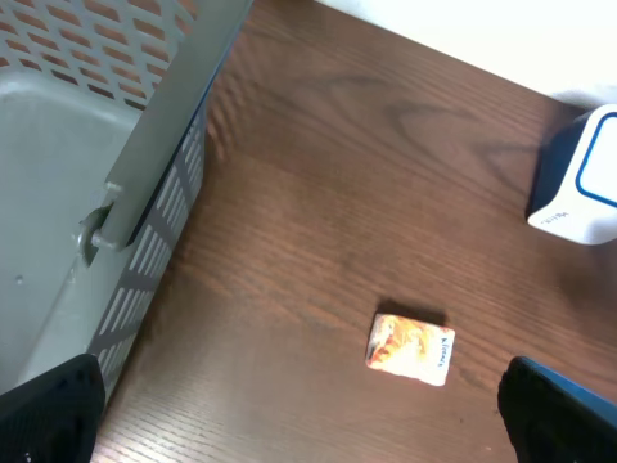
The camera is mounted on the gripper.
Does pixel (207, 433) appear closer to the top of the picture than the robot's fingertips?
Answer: No.
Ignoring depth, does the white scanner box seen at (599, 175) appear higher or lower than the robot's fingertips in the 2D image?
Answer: The white scanner box seen at (599, 175) is higher in the 2D image.
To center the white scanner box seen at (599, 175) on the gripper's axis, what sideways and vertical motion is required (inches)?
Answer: Move 11.6 in right and 2.2 in down.
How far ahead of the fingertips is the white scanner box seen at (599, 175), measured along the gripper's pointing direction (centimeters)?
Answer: 31.8 cm forward.
